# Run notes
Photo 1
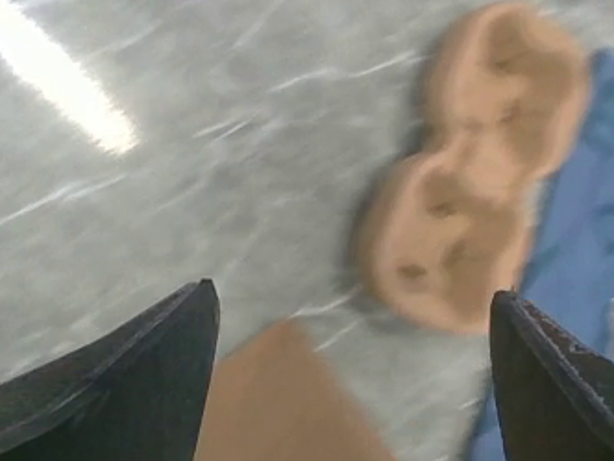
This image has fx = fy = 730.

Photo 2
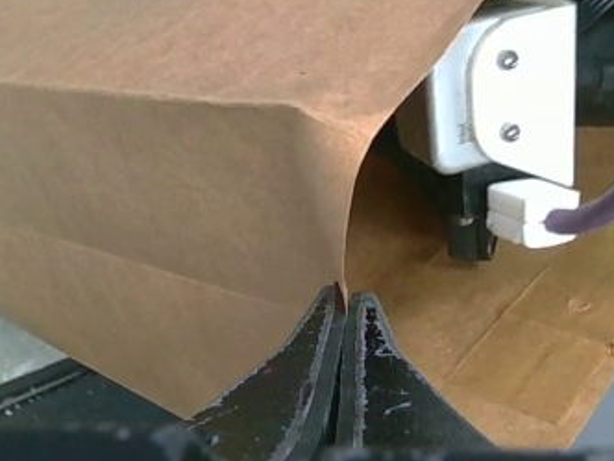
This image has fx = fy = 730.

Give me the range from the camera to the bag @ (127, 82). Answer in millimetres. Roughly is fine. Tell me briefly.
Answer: Its depth is about 166 millimetres.
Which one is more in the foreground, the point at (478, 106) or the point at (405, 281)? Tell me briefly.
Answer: The point at (478, 106), I think.
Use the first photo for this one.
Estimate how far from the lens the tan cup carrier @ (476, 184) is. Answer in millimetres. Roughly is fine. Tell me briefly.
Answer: 449 millimetres.
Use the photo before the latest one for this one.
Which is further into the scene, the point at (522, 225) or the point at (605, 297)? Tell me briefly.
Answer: It would be the point at (605, 297).
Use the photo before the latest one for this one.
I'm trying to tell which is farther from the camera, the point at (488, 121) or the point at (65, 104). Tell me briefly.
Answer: Farther: the point at (488, 121)
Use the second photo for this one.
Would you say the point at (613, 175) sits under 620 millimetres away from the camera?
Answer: Yes
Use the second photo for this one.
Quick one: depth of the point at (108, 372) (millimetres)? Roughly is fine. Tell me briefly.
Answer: 272 millimetres from the camera.
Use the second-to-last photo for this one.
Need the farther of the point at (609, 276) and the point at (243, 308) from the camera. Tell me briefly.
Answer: The point at (609, 276) is the more distant one.
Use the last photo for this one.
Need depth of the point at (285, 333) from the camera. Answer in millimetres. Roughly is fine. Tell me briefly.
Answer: It's roughly 172 millimetres from the lens.
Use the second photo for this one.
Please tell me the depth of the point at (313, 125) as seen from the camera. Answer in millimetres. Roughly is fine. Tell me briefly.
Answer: 128 millimetres, roughly.
